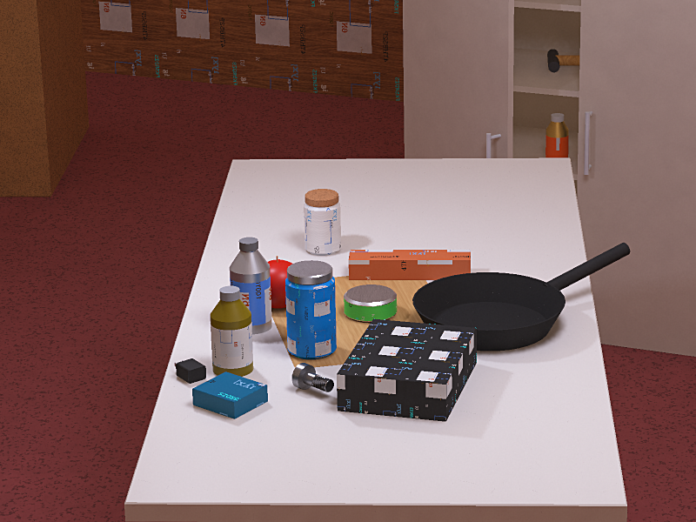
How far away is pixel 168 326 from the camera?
5039mm

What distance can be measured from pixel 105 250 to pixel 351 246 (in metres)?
2.04

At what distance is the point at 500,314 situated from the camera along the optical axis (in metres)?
3.30

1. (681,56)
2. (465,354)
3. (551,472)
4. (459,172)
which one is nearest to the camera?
(551,472)

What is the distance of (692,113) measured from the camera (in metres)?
4.60

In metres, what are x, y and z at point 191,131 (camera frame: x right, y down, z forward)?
(-0.490, -0.405, 6.494)

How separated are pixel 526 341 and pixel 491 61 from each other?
4.741 feet

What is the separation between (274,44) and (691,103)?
2.50m

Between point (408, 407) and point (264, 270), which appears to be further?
point (264, 270)

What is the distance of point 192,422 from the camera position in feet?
9.72

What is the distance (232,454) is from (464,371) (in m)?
0.39

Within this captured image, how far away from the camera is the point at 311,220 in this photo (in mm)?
3548

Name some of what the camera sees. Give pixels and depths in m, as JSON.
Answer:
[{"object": "charger", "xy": [190, 371], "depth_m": 3.081}, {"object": "bolt", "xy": [310, 378], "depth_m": 3.038}]

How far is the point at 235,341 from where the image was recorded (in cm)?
308.4

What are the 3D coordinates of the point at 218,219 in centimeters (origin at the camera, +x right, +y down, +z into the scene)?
(-23.4, -7.5, 375.1)

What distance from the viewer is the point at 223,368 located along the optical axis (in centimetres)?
310.2

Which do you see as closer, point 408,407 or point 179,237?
point 408,407

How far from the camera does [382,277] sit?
345.6 centimetres
